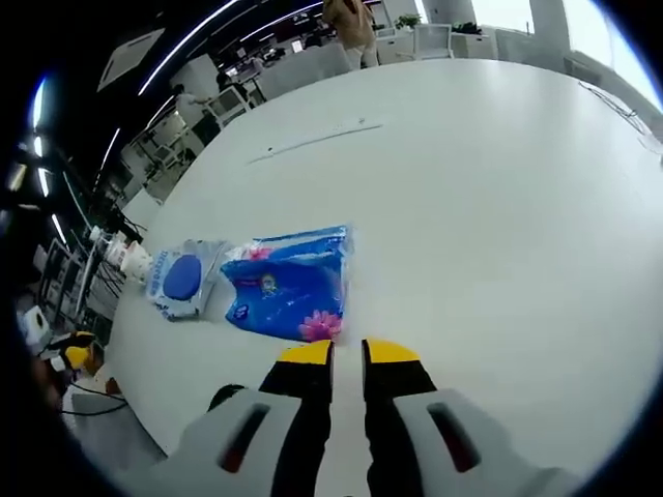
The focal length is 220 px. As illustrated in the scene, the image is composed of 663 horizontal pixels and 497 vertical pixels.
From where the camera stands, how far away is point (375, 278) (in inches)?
7.88

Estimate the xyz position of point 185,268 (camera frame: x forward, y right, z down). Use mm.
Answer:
(278, -242, 40)

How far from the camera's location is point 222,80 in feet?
6.84

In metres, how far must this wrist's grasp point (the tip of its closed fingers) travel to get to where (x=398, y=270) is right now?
0.09

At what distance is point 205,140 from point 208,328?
396.2 centimetres

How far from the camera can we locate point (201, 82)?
7.958ft

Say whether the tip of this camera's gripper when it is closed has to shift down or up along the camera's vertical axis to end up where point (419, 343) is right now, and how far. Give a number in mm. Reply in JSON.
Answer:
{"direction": "down", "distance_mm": 25}

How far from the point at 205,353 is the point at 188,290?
0.300 ft

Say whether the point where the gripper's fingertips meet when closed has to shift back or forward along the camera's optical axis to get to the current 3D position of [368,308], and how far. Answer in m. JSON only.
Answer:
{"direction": "forward", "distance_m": 0.058}

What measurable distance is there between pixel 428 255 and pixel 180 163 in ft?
15.78

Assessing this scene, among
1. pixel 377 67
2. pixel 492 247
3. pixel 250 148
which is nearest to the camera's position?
pixel 492 247

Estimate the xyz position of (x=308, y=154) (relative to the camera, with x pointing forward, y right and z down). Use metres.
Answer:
(0.375, -0.061, -0.161)

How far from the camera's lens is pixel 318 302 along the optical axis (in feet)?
0.57

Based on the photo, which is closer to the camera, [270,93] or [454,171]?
[454,171]

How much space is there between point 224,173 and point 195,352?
17.30 inches

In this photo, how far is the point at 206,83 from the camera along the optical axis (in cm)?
246.3

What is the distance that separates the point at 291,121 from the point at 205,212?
335 millimetres

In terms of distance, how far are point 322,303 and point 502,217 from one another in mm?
200

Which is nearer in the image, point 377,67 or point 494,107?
point 494,107

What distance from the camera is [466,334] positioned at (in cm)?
14.3

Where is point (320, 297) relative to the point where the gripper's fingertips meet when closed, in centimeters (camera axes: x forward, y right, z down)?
(4.9, -2.9, -1.0)

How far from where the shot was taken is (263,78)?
84.3 centimetres

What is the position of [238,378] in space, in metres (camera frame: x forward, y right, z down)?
(0.181, -0.109, 0.143)

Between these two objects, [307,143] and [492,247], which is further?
[307,143]

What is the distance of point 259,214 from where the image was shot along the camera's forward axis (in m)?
0.32

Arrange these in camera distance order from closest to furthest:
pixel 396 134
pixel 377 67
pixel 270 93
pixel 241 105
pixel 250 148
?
pixel 396 134 → pixel 250 148 → pixel 377 67 → pixel 270 93 → pixel 241 105

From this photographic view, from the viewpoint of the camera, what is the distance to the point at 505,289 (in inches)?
5.85
